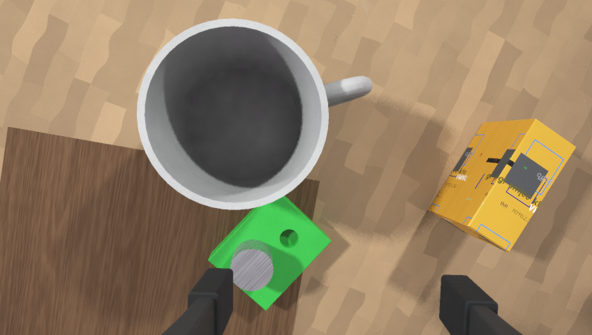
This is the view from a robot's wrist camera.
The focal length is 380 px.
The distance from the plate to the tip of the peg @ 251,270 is 0.9 inches.
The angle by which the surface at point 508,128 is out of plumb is 0°.
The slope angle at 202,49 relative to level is 89°.
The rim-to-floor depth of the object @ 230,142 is 3.7 inches.
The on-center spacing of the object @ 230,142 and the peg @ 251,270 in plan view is 3.6 inches.
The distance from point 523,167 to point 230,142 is 7.4 inches.
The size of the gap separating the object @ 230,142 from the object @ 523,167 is 3.8 inches.
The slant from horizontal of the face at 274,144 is 0°.
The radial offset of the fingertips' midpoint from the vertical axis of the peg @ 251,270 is 1.6 inches.
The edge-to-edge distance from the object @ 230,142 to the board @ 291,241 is 0.3 inches.
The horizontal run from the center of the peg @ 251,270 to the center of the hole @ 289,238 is 1.1 inches.
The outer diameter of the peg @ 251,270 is 1.1 inches.
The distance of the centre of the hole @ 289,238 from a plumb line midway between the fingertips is 0.6 inches.
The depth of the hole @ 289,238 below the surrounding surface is 0.3 inches.
